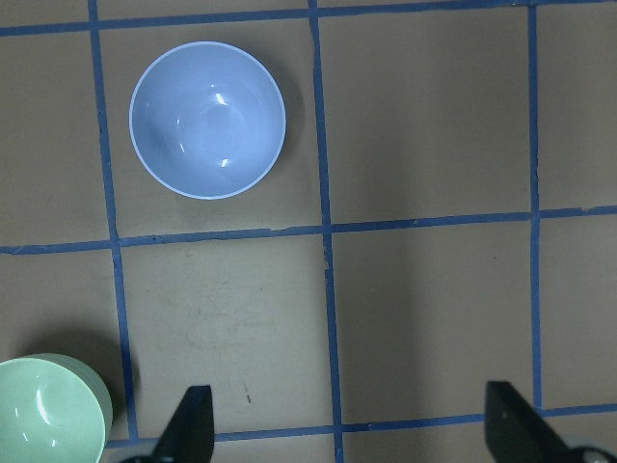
> Camera-to-point column 442, row 220 range? Roughly is fine. Tell me briefly.
Depth: 51 centimeters.
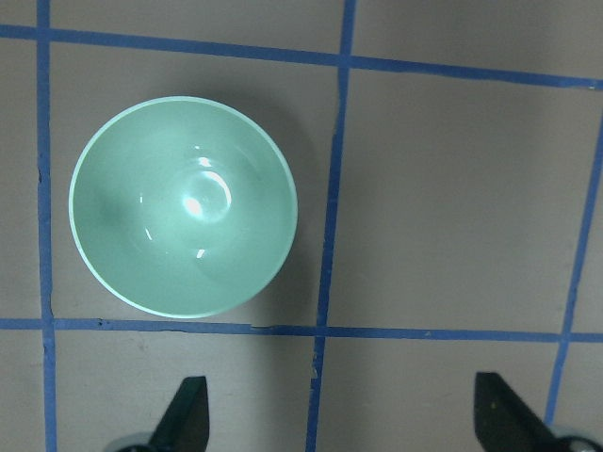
> Camera-to-point column 577, row 298 range? Roughly is fine. Tell me briefly.
Depth: 44 centimeters.
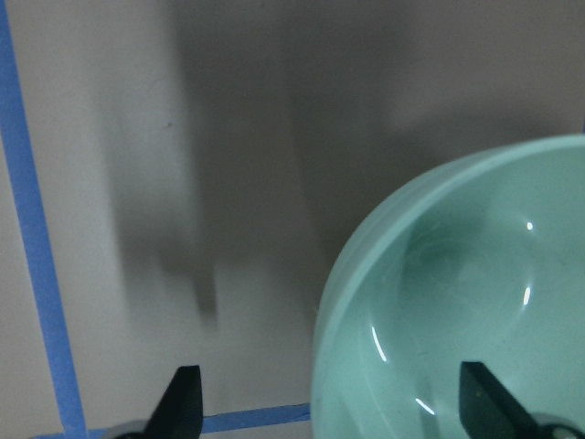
> Camera-to-point column 415, row 369 range? Roughly is fine. Tell me briefly.
Depth: 19 centimeters.
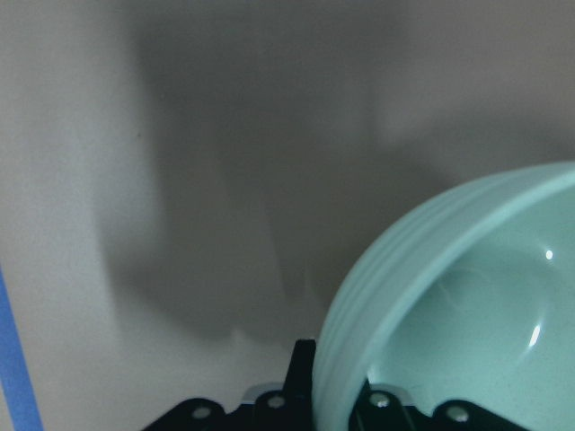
> Camera-to-point column 234, row 205 range? Roughly is fine. Tell me briefly.
Depth: 15 centimeters.
